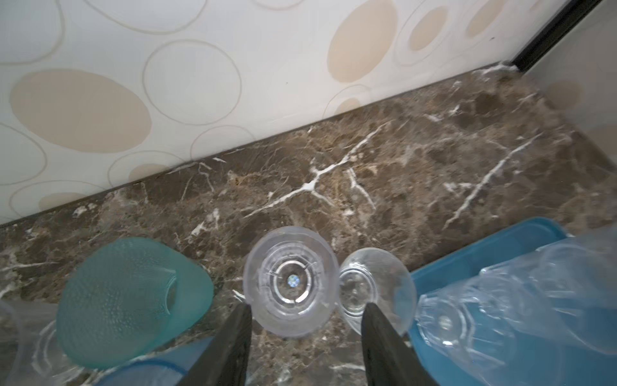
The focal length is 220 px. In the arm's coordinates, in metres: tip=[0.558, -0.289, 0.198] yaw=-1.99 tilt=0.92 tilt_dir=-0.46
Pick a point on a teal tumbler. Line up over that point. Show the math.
Teal tumbler: at (142, 312)
Spot straight below the gripper: (298, 307)
Error right in the image: about -0.113 m
Error up in the image: about -0.002 m
Image right, in the arm's axes = (cos(yaw), sin(yaw)) = (cos(-1.99), sin(-1.99)) = (-0.407, -0.913)
Image up, in the arm's axes = (-sin(yaw), cos(yaw)) = (0.913, -0.407)
Move = error right * image right + error up * image up = -0.113 * (-0.407, -0.913) + (-0.002) * (0.913, -0.407) = (0.044, 0.104) m
Goal = tip + move = (0.558, -0.289) + (0.044, 0.104) = (0.602, -0.185) m
Distance to move = sqrt(0.044^2 + 0.104^2) = 0.113 m
Lined up already (within 0.02 m)? 0.113 >= 0.02, so no
